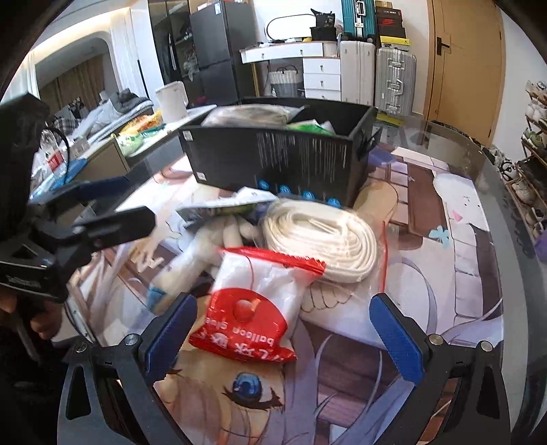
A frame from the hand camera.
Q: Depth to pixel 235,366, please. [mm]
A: About 103 mm.
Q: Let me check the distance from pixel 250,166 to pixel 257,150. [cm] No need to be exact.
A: They're about 2 cm apart.
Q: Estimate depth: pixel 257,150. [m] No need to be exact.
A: I'd estimate 0.16 m.
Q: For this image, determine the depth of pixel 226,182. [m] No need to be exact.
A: Maybe 0.21 m.
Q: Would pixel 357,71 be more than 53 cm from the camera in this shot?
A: Yes.
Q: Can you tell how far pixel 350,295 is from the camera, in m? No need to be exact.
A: Roughly 0.13 m from the viewpoint.
